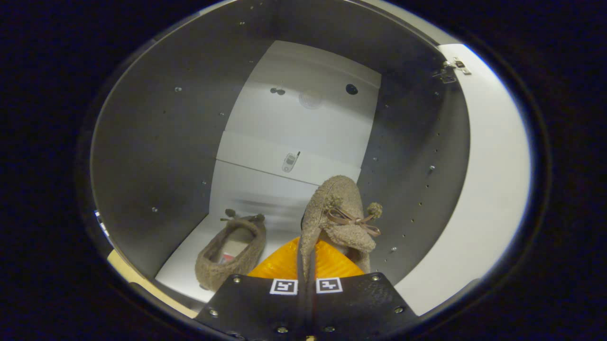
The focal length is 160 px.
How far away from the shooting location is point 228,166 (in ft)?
1.04

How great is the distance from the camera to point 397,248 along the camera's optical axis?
0.604ft

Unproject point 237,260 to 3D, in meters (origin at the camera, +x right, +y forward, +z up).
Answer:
(-0.081, 0.141, -0.111)

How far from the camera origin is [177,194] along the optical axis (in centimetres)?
17.4

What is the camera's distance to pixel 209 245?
0.16 metres

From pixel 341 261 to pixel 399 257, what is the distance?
15.2 cm

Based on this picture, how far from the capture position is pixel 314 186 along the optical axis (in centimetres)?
36.3

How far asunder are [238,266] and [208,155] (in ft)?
0.79

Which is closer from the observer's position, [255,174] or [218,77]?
[218,77]

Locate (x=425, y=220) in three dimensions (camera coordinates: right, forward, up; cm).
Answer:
(15.9, 15.7, -6.8)

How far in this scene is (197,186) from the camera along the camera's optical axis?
0.800 ft

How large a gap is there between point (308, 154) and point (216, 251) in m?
0.28

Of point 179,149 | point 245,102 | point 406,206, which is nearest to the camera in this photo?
point 179,149

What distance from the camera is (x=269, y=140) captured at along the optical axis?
32.7cm

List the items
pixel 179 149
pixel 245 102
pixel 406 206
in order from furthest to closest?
pixel 245 102 → pixel 406 206 → pixel 179 149

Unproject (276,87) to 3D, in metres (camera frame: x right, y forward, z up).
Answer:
(-0.073, 0.310, 0.244)

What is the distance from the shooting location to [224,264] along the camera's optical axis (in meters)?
0.12

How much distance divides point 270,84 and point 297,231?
42.9 cm

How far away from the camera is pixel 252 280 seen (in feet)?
0.20

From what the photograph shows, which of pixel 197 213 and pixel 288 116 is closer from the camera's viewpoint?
pixel 197 213

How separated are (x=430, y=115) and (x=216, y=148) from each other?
42.2 cm

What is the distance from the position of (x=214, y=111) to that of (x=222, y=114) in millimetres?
40
